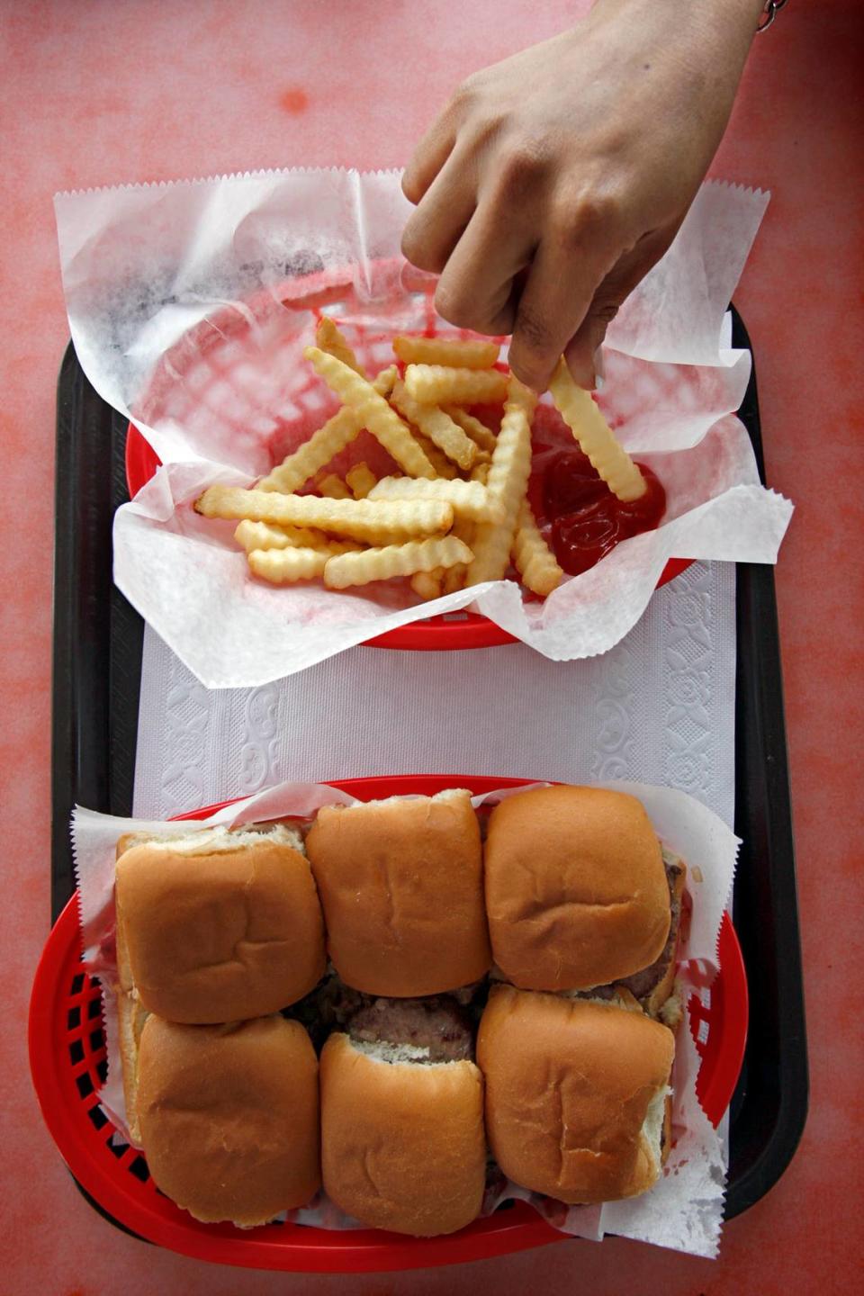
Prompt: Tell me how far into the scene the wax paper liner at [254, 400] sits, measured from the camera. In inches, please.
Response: The wax paper liner at [254, 400] lies at roughly 25.1 inches from the camera.

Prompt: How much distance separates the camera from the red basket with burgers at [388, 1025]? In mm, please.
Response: Along the camera's viewing axis, the red basket with burgers at [388, 1025] is 587 millimeters out.

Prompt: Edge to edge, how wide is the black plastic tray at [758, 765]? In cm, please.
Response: The real-world width of the black plastic tray at [758, 765] is close to 33.6 centimeters.

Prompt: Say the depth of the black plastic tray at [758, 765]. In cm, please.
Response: The black plastic tray at [758, 765] is at a depth of 62.8 centimeters.

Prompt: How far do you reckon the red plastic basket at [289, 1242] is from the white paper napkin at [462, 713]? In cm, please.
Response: Straight-line distance, the red plastic basket at [289, 1242] to the white paper napkin at [462, 713]: 21.0 centimeters.

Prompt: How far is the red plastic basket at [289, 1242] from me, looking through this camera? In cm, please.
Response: The estimated depth of the red plastic basket at [289, 1242] from the camera is 58.1 centimeters.

